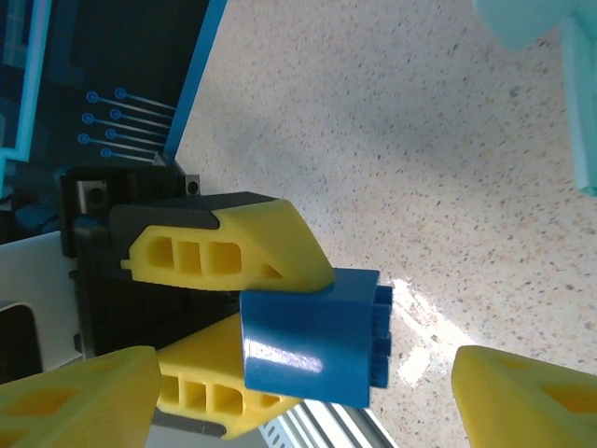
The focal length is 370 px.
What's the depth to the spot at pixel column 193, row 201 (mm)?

128 mm

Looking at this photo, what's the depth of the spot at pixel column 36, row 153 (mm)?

591 mm

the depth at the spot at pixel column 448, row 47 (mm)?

292 mm

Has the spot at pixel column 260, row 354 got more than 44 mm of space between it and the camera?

yes

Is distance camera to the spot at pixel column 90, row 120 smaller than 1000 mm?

yes

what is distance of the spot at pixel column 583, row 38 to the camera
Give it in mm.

207 mm

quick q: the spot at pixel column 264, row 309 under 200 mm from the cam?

yes

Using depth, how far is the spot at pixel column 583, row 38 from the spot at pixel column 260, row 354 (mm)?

247 mm

